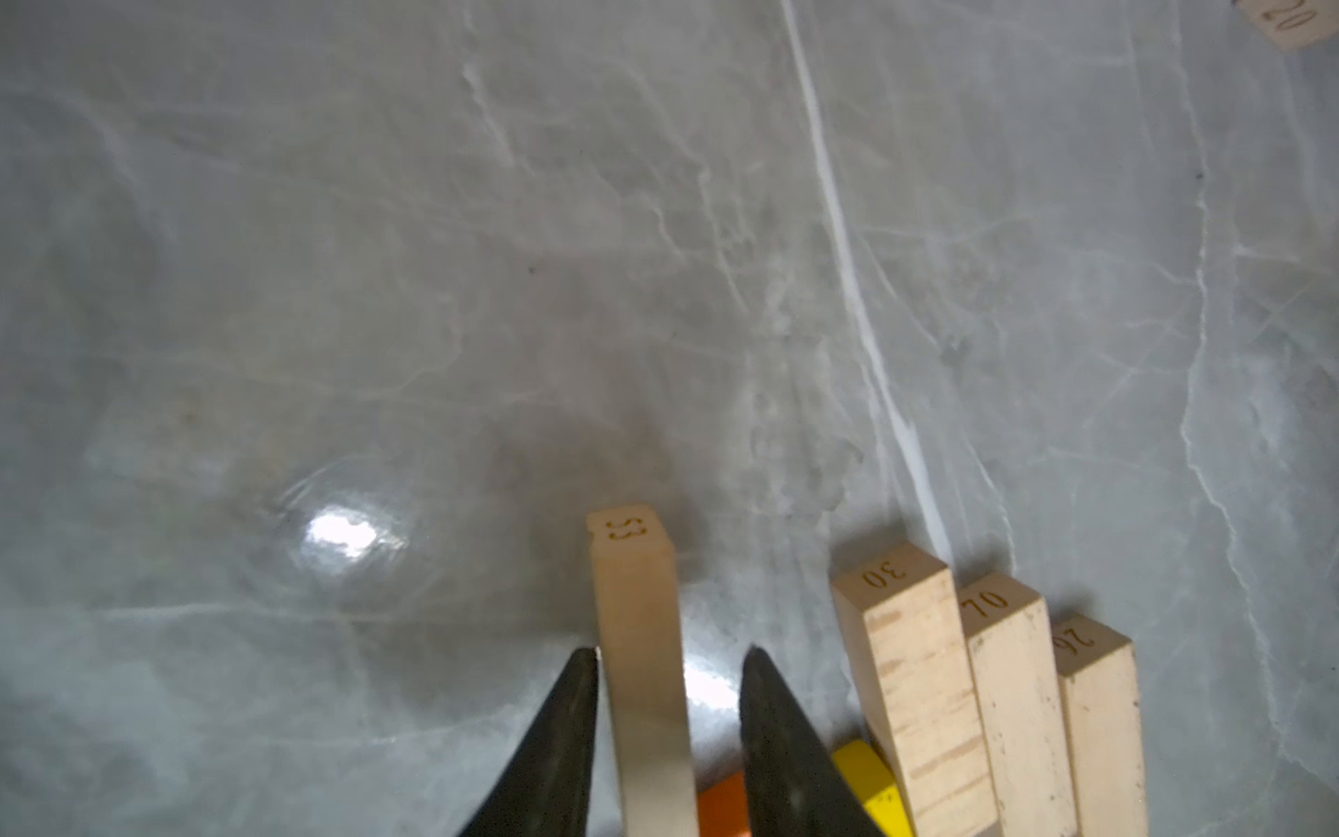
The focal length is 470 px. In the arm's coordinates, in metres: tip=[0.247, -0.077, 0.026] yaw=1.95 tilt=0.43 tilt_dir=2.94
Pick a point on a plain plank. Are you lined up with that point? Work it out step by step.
Plain plank: at (633, 595)
Spot straight below the gripper: (667, 678)
Gap right in the image ~ -0.008 m
Gap up in the image ~ 0.021 m
Image right, in the arm's axes = (cos(yaw), sin(yaw)) = (cos(1.95), sin(1.95)) = (-0.370, 0.929)
Image up, in the arm's axes = (-sin(yaw), cos(yaw)) = (-0.929, -0.370)
Move = gap right * image right + gap up * image up = -0.008 * (-0.370, 0.929) + 0.021 * (-0.929, -0.370) = (-0.017, -0.015) m
Target = tip + move = (0.247, -0.077) + (-0.017, -0.015) = (0.230, -0.092) m
Length of the move = sqrt((-0.017)**2 + (-0.015)**2) = 0.023 m
Lined up (within 0.02 m)? 0.023 >= 0.02, so no
